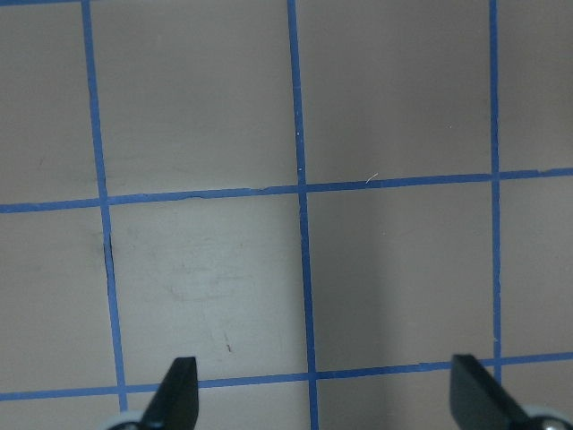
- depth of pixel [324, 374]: 53 centimetres.
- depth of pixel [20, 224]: 50 centimetres.
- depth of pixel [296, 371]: 53 centimetres.
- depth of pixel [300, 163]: 51 centimetres.
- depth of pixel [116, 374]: 52 centimetres.
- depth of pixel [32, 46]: 48 centimetres.
